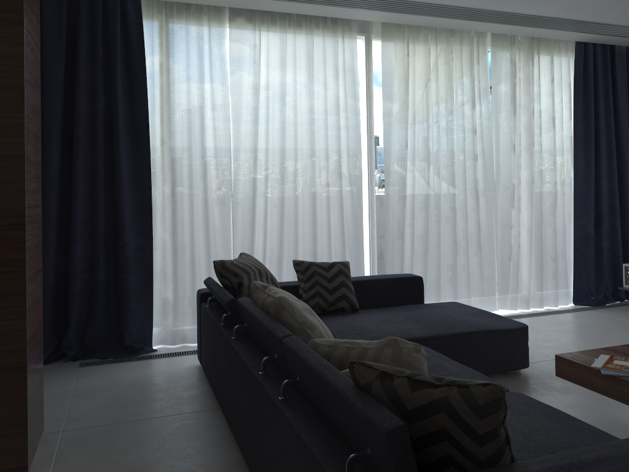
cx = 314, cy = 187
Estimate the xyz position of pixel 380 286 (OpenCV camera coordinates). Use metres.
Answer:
(0.47, 0.71, 3.89)

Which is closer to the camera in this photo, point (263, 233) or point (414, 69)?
point (263, 233)

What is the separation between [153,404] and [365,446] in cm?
198

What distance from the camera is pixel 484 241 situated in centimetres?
493

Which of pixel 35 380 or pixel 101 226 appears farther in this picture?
pixel 101 226

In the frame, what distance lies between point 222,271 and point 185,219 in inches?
45.4

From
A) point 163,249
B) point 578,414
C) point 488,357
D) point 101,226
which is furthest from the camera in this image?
point 163,249

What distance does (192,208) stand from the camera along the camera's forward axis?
4090mm

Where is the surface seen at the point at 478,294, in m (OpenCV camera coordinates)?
(1.47, 0.96, 4.87)

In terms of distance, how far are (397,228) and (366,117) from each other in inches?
39.1

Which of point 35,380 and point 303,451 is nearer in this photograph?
point 303,451

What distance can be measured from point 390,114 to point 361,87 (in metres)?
0.35

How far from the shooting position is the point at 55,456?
7.68 feet

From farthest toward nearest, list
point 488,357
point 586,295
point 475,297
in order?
point 586,295 → point 475,297 → point 488,357

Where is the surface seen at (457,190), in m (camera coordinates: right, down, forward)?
(1.29, 0.03, 4.86)

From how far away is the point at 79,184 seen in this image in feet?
12.3

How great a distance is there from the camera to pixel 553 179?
5.14 meters

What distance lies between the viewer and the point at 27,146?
227cm

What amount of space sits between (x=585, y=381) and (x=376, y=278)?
1721 millimetres

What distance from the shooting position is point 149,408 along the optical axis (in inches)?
113

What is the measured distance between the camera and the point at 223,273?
10.1 feet

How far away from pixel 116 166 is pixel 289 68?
5.10 ft

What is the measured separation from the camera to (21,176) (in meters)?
2.21
